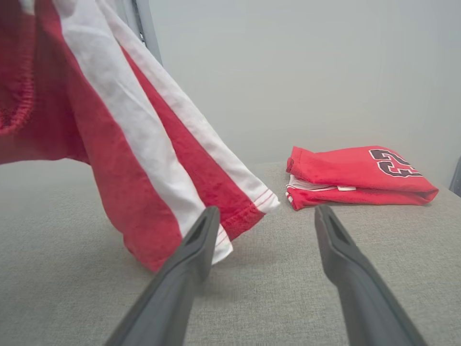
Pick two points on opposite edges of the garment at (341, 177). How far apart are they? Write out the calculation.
True size ≈ 19.0 cm
Edges: (290, 178), (423, 177)
Apparent size = √((423 − 290)² + (178 − 177)²) = 133 px
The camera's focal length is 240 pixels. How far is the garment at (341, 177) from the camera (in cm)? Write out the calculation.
Depth = focal length × true size / apparent size = 240 × 19.0 / 133 = 34.3 cm
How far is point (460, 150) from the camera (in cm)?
76.6
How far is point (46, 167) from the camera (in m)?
0.736
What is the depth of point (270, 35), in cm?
60.7
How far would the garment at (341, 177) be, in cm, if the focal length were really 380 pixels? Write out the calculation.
Depth = focal length × true size / apparent size = 380 × 19.0 / 133 = 54.3 cm
